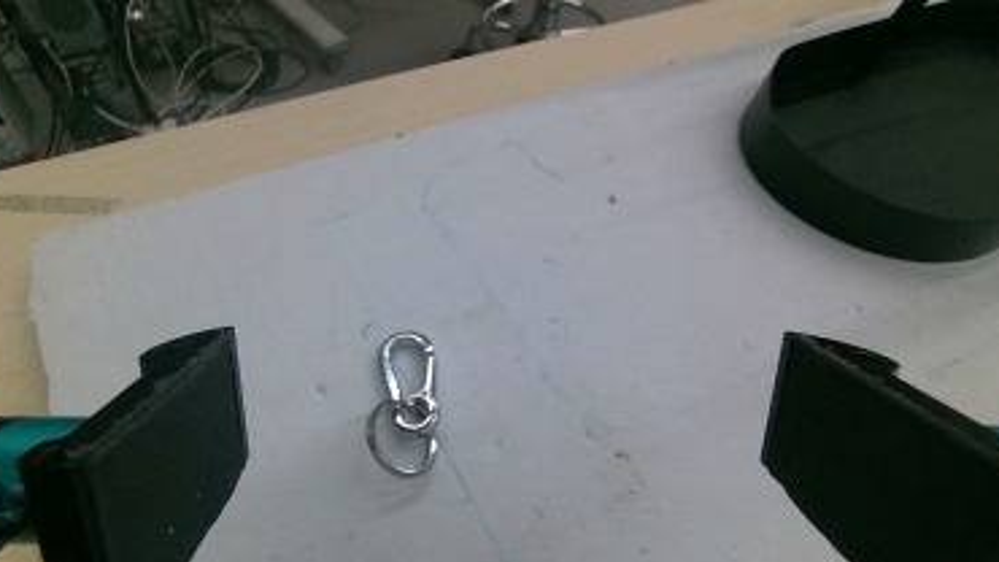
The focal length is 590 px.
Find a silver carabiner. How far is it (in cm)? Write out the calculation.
Location: (414, 406)
Edges: (386, 386), (434, 381)
Apparent span = √((434 - 386)² + (386 - 381)²) = 48 px
True span ≈ 2.0 cm
Distance from the camera = focal length · true span / apparent span = 590 · 2.0 / 48 = 24.6 cm
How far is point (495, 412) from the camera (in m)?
0.239
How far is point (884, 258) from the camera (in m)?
0.299
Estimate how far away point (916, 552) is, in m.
0.069
